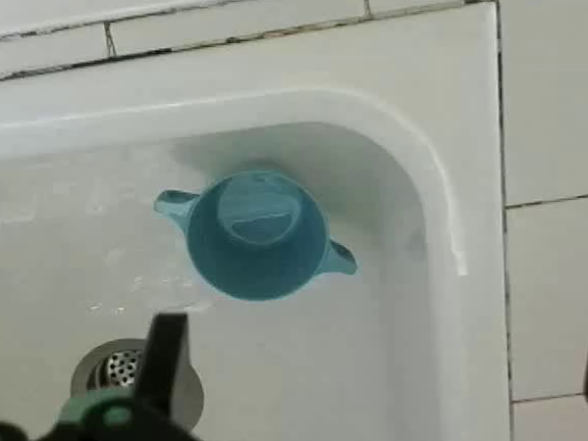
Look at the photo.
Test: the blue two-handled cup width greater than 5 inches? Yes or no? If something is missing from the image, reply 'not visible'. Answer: No
